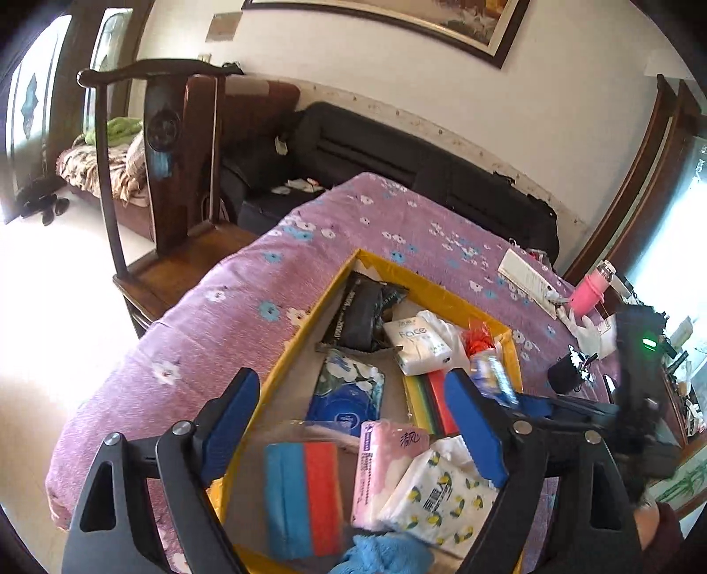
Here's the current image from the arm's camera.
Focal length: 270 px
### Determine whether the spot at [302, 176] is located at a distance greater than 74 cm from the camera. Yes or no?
Yes.

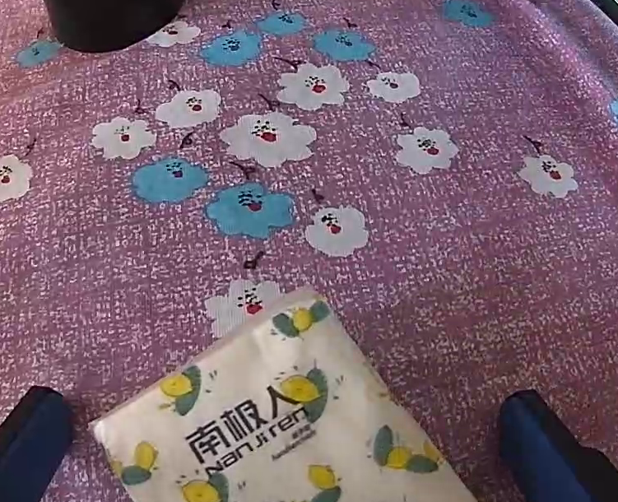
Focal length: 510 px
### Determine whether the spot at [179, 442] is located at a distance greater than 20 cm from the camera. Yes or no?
No.

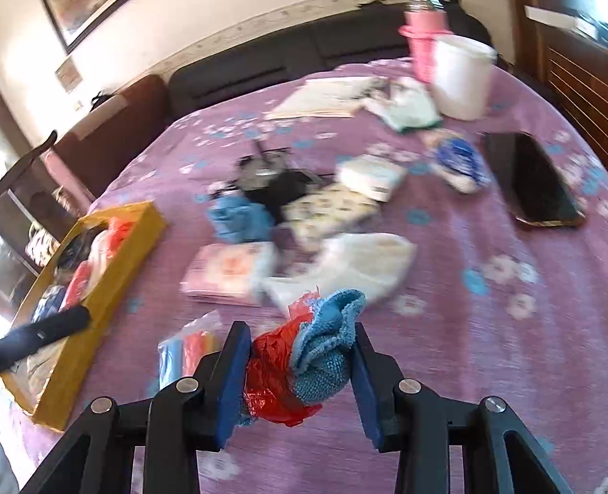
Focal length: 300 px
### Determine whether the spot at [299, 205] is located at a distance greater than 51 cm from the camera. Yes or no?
No.

